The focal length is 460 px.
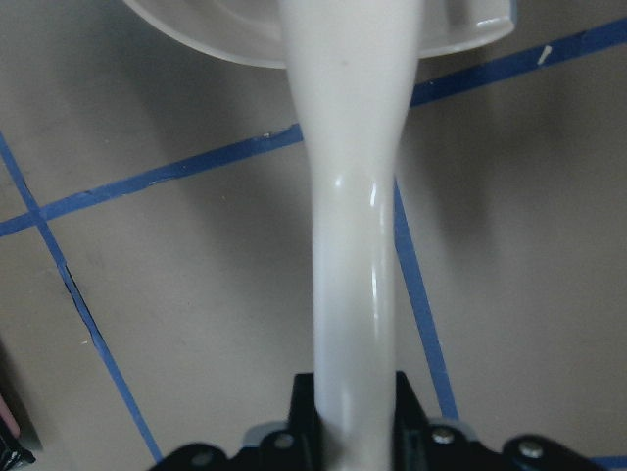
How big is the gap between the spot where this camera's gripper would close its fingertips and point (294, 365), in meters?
0.145

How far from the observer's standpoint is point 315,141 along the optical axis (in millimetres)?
121

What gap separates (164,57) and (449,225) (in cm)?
17.8

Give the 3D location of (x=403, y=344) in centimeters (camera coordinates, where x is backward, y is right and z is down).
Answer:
(-27.4, 5.3, 6.5)

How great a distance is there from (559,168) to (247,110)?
0.525 ft

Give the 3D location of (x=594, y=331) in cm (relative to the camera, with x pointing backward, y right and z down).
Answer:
(-24.1, 14.9, 5.0)

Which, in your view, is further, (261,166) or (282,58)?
(261,166)

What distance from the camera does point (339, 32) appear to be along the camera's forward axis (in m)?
0.111

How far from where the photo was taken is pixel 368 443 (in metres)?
0.119

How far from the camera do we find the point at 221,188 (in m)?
0.267

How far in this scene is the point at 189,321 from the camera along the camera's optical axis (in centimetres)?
31.0

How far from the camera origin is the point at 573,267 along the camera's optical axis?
0.761 ft

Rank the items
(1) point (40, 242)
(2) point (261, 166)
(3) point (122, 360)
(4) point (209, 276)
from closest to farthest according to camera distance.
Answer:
1. (2) point (261, 166)
2. (4) point (209, 276)
3. (1) point (40, 242)
4. (3) point (122, 360)

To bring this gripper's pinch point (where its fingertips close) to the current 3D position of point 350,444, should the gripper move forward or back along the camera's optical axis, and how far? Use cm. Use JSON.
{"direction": "back", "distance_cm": 4.2}

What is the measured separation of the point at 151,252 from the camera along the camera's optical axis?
0.297 metres

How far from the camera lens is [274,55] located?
0.724ft

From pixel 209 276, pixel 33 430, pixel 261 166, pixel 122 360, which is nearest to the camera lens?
pixel 261 166

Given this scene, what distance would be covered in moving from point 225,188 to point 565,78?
18.1 centimetres

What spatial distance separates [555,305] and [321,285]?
176 mm

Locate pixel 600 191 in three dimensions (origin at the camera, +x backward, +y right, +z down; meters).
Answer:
(-0.216, 0.136, -0.022)

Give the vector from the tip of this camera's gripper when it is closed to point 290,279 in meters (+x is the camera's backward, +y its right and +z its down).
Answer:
(-0.117, -0.027, -0.032)

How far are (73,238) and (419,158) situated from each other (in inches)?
9.23

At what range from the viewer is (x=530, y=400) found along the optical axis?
0.266 m

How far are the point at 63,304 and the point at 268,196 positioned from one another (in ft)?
0.624

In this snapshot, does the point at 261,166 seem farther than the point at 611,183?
Yes

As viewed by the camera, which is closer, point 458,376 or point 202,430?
point 458,376

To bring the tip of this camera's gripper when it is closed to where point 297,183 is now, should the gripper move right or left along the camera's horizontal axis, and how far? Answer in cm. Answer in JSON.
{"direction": "left", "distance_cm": 2.2}
